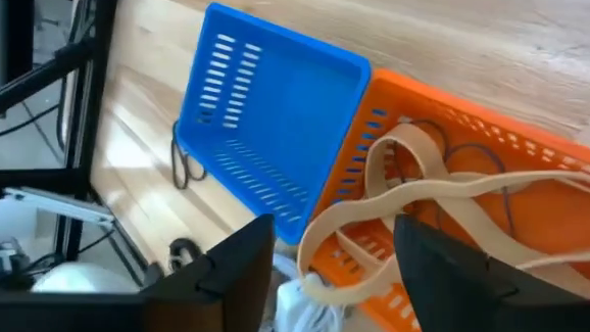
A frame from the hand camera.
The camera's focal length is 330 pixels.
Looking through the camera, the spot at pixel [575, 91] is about 0.157 meters away.
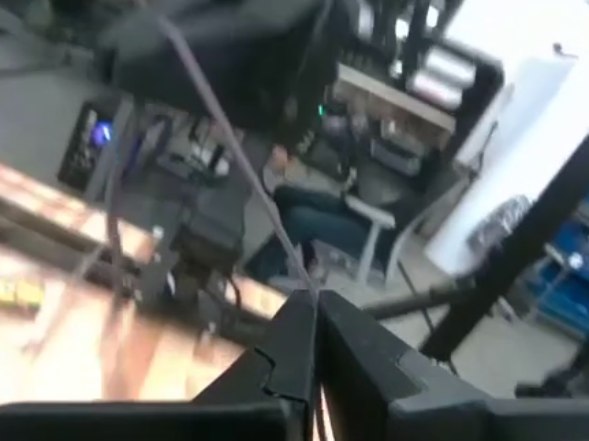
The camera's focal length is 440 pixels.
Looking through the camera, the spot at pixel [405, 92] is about 0.157 meters away.
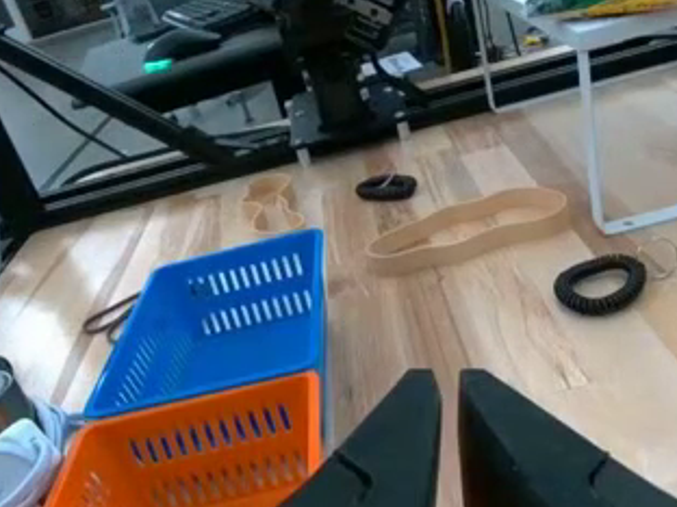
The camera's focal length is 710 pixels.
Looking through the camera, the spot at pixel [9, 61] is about 0.708 meters away.
